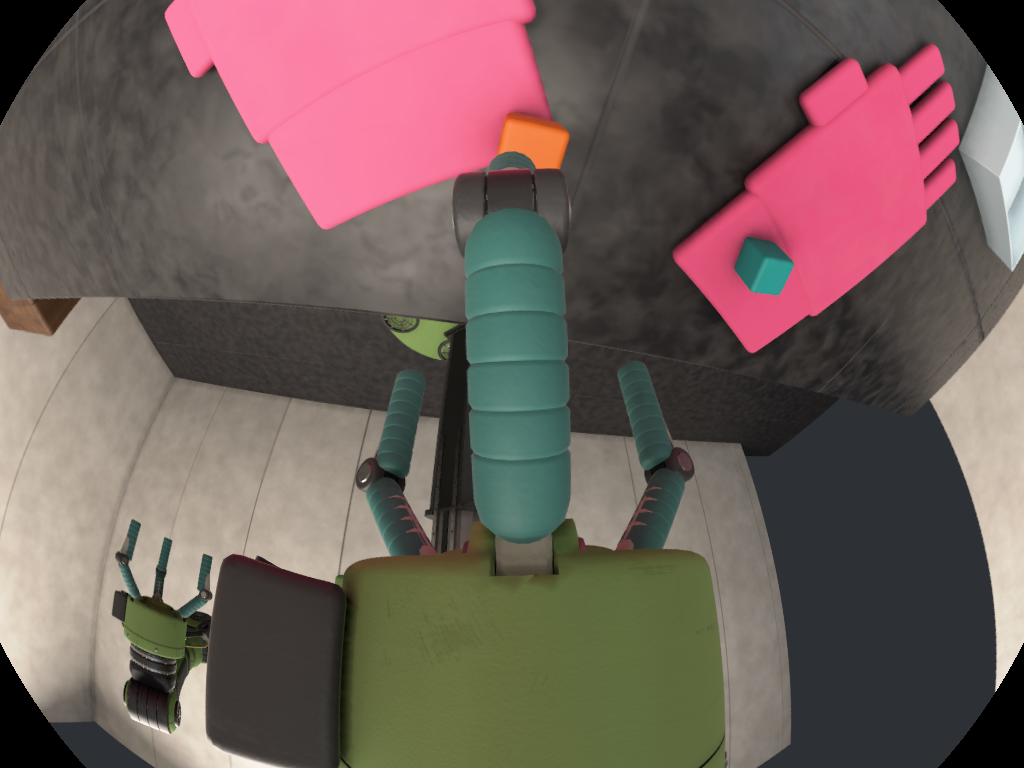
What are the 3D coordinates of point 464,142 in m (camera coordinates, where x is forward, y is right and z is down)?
(0.190, -0.032, -0.161)

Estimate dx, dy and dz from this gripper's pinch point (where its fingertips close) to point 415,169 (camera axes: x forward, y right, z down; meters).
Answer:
(0.073, -0.070, -0.126)

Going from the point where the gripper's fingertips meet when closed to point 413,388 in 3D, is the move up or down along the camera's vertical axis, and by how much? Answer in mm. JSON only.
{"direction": "down", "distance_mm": 26}

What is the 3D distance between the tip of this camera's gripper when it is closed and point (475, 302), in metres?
0.090

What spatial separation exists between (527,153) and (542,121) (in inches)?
1.07

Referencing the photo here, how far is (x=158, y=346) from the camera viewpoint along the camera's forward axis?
1432mm

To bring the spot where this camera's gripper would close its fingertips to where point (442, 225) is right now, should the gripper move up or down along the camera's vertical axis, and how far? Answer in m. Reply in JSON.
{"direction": "up", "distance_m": 0.107}

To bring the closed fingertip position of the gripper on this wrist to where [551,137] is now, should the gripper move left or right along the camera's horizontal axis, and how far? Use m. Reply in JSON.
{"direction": "right", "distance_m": 0.019}

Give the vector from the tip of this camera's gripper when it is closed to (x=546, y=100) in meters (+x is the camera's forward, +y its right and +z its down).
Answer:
(0.041, 0.020, -0.161)

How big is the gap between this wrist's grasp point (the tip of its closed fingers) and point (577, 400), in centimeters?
182.2

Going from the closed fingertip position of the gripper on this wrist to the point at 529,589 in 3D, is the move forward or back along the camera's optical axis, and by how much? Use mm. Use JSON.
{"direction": "back", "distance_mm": 94}

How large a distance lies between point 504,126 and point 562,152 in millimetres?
36

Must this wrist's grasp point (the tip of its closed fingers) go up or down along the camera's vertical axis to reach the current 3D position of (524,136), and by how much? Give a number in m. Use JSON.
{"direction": "up", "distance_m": 0.114}

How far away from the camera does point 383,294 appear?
31.4cm

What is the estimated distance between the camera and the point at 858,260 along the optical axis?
0.226 meters

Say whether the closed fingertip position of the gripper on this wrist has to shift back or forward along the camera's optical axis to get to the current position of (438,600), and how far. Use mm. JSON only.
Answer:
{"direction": "back", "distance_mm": 93}

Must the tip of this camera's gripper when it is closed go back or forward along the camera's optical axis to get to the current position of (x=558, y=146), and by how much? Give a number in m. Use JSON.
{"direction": "forward", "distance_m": 0.033}

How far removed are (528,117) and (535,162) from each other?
0.113 feet

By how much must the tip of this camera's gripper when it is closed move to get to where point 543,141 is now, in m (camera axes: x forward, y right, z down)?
(0.031, 0.015, -0.113)

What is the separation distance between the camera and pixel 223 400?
1.716m
